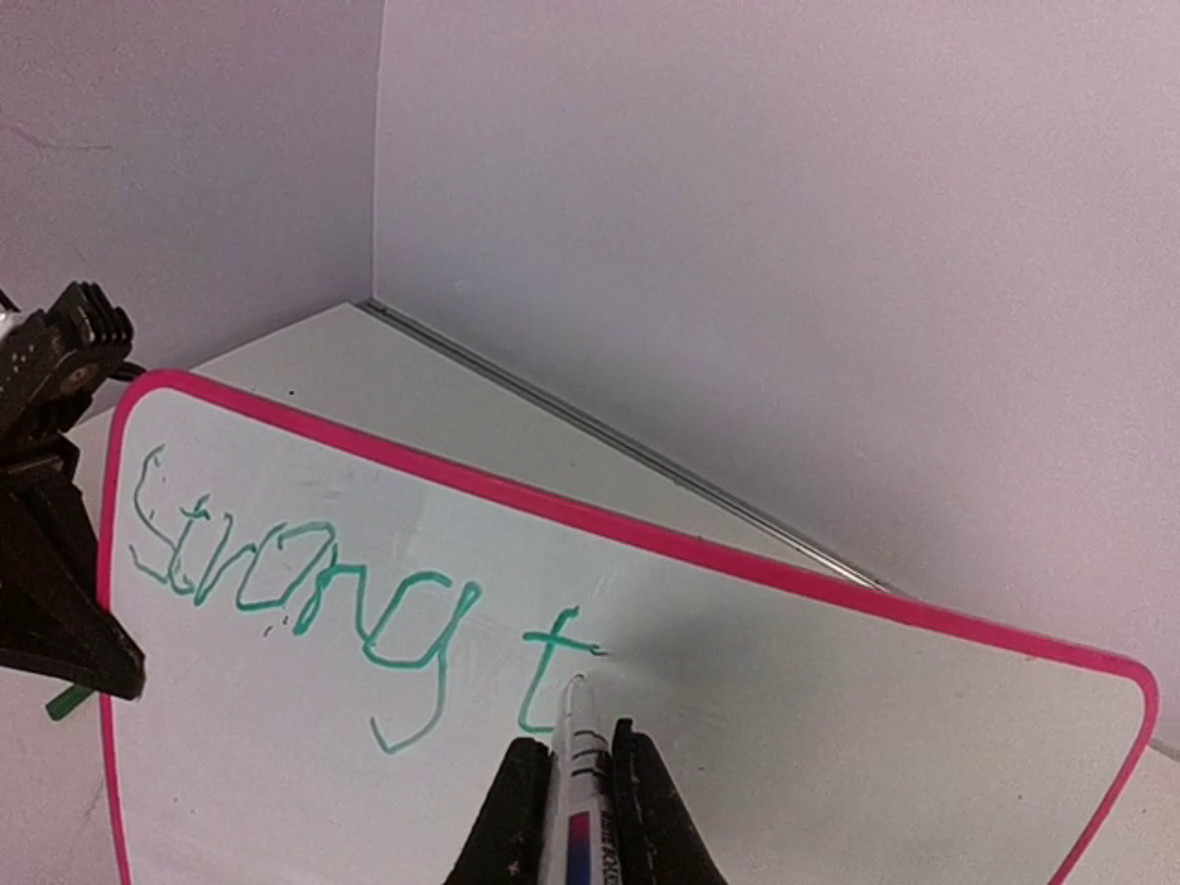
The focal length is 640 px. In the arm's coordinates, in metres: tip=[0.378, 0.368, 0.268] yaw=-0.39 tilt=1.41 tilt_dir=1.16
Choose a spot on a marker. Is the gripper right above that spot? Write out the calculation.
Marker: pixel (579, 856)
Where the gripper would land: (591, 761)
Gap right in the image ≈ -0.004 m
Gap up in the image ≈ -0.023 m
Image right, in the arm's axes = (cos(yaw), sin(yaw)) = (cos(-0.39), sin(-0.39)) = (0.925, -0.380)
Image up, in the arm's axes = (-sin(yaw), cos(yaw)) = (0.380, 0.925)
Move = gap right · image right + gap up · image up = -0.004 · (0.925, -0.380) + (-0.023) · (0.380, 0.925) = (-0.012, -0.020) m
Goal = tip + move = (0.378, 0.368) + (-0.012, -0.020) = (0.366, 0.348) m
Distance to move = √((-0.012)² + (-0.020)²) = 0.023 m
Lined up (within 0.02 m)? 0.023 ≥ 0.02, so no
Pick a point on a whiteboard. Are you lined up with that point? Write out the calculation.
Whiteboard: pixel (358, 609)
Where the gripper would land: (591, 761)
Gap right in the image ≈ -0.057 m
Gap up in the image ≈ 0.063 m
Image right, in the arm's axes = (cos(yaw), sin(yaw)) = (cos(-0.39), sin(-0.39)) = (0.925, -0.380)
Image up, in the arm's axes = (-sin(yaw), cos(yaw)) = (0.380, 0.925)
Move = gap right · image right + gap up · image up = -0.057 · (0.925, -0.380) + 0.063 · (0.380, 0.925) = (-0.029, 0.080) m
Goal = tip + move = (0.378, 0.368) + (-0.029, 0.080) = (0.349, 0.448) m
Distance to move = √((-0.029)² + 0.080²) = 0.085 m
Lined up (within 0.02 m)? 0.085 ≥ 0.02, so no
